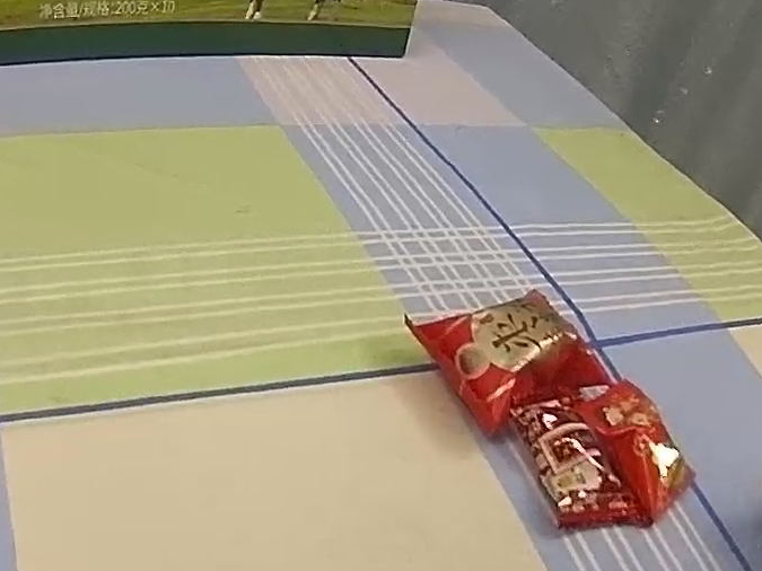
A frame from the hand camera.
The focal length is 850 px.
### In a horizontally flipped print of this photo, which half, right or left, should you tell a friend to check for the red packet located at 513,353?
Left

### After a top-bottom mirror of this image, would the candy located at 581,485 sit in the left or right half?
Right

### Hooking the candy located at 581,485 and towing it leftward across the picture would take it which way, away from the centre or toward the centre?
Toward the centre

